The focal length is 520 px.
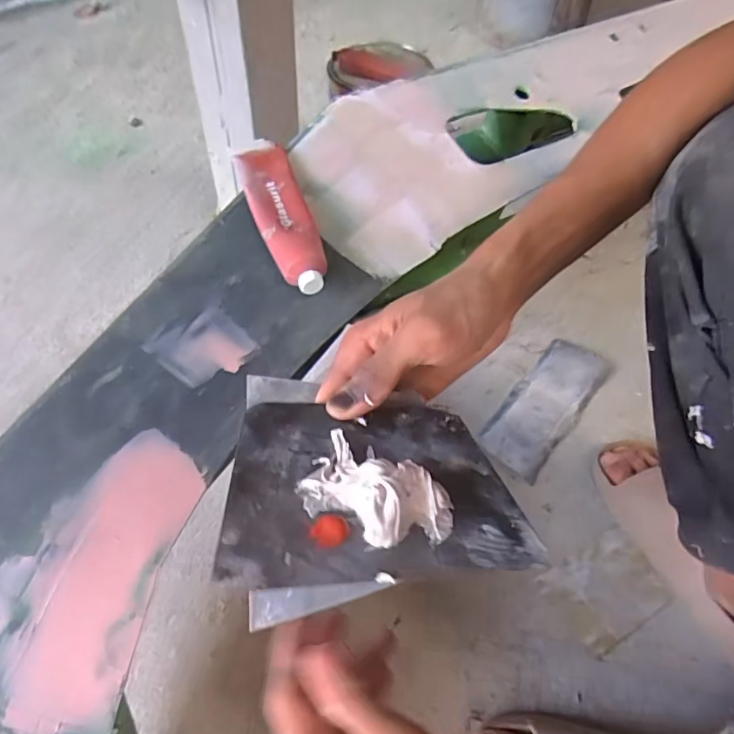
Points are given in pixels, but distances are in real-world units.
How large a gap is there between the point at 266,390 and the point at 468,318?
117 mm

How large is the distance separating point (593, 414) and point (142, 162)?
3.317 ft

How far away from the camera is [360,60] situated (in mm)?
811

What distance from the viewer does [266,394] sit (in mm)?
291

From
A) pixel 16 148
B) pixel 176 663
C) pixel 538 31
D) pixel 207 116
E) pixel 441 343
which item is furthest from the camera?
pixel 538 31

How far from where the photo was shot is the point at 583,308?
805 millimetres

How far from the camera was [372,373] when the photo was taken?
0.259m

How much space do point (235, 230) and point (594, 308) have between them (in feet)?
1.891

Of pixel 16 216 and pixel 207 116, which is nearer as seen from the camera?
pixel 207 116

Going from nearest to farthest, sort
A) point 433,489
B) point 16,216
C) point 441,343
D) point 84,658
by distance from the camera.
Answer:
1. point 433,489
2. point 441,343
3. point 84,658
4. point 16,216

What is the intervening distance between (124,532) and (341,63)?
2.500 feet

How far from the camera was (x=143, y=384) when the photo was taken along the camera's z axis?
1.243 ft

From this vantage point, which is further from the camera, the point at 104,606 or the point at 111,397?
the point at 111,397

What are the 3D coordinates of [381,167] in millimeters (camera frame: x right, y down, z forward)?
(13, -190, 518)

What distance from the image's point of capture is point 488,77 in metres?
0.591

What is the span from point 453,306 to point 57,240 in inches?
36.84

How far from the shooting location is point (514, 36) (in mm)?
1431

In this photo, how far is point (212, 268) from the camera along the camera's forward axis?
17.09 inches

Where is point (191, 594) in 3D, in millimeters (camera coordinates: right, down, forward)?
(-195, 252, 551)

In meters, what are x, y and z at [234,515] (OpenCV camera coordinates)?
(-0.054, 0.060, 0.205)

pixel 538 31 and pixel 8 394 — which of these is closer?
pixel 8 394

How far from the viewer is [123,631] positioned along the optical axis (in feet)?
1.015

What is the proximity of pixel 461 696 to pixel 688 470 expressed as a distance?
1.005ft
